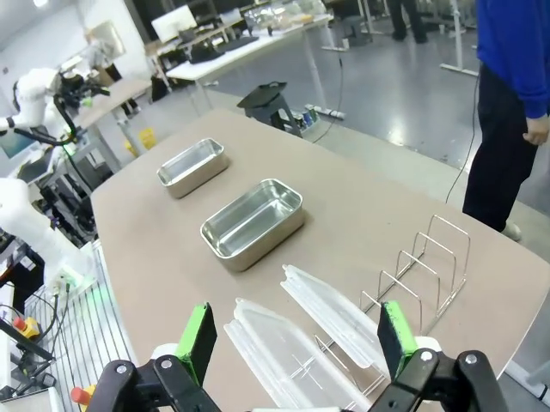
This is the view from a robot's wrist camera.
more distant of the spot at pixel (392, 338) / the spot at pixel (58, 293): the spot at pixel (58, 293)
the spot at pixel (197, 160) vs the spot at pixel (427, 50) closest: the spot at pixel (197, 160)
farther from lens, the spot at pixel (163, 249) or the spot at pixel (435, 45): the spot at pixel (435, 45)
